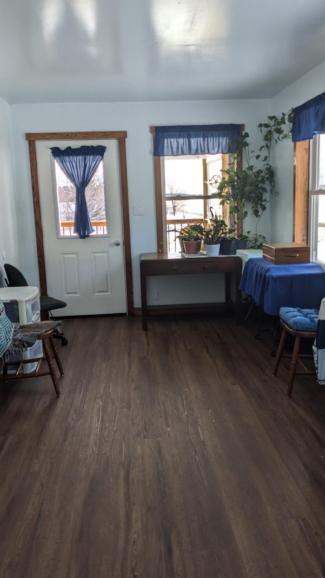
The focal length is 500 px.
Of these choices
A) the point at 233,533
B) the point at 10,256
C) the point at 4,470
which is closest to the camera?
the point at 233,533

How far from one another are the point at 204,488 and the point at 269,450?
48 centimetres

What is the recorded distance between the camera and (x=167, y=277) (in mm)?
5655

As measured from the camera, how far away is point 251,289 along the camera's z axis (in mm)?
4463

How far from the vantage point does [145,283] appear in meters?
5.19

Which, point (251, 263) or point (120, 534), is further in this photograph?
point (251, 263)

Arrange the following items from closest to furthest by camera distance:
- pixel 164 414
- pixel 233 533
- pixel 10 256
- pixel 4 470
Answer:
1. pixel 233 533
2. pixel 4 470
3. pixel 164 414
4. pixel 10 256

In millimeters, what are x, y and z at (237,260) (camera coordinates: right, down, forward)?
(752, -291, 5000)

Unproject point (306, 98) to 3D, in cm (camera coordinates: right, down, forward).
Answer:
(126, -166, 432)

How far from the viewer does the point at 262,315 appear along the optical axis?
4.76m

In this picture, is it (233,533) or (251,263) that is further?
(251,263)

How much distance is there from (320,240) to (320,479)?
258 centimetres

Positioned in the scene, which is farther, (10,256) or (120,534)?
(10,256)

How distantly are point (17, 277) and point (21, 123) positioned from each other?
1.80 metres

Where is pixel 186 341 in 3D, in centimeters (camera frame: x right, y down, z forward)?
(22, 49, 463)

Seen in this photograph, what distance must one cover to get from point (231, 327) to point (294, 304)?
1.19 meters

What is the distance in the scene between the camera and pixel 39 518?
214 cm

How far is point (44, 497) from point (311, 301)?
100 inches

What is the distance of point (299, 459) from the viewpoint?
2.54 m

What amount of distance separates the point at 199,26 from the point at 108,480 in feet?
8.52

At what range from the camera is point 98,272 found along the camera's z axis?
557 cm

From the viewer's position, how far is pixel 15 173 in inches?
208

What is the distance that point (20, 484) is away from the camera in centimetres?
240
